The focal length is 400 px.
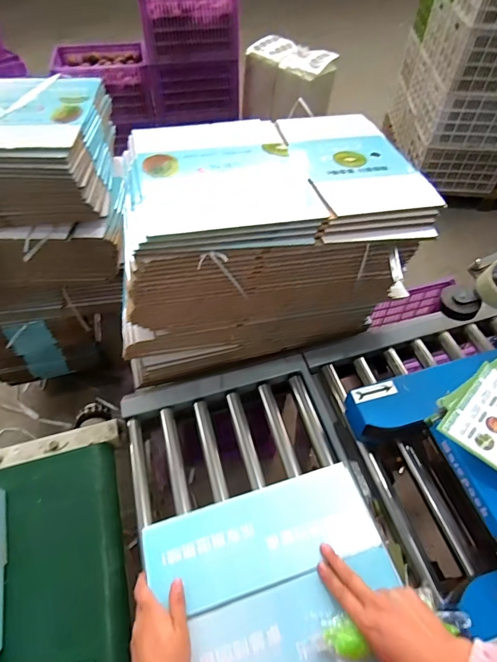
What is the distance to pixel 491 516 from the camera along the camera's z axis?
49.6 cm

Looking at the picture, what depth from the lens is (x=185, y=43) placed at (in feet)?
5.95

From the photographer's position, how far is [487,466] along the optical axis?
0.51 meters

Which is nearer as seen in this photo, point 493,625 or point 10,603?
point 493,625

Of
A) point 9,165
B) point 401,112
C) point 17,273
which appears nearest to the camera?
point 9,165

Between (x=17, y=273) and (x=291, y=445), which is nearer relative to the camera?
(x=291, y=445)

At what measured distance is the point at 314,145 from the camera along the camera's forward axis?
2.583ft

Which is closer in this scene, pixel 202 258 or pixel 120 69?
pixel 202 258

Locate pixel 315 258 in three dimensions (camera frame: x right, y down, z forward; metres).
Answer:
(0.115, -0.124, 0.676)

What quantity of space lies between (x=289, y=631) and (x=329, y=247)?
0.54 m

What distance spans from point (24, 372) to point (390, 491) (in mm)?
1240

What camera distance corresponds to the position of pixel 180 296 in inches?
27.27

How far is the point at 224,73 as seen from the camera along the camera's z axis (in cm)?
194.2

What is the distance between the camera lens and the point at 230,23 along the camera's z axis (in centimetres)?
174.0

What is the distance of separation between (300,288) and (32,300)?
2.659 ft

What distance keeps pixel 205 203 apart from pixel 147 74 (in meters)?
1.67

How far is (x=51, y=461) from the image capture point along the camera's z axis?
0.72 meters

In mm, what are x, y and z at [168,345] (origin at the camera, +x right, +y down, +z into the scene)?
(-161, 30, 799)

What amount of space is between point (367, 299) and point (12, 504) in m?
0.74

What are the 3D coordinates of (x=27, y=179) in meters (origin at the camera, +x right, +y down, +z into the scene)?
(-0.471, -0.324, 0.844)

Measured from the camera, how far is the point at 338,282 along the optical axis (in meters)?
0.73

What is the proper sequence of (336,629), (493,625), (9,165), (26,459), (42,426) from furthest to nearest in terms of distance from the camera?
(42,426), (9,165), (26,459), (493,625), (336,629)

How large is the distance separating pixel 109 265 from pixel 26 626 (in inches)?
28.60
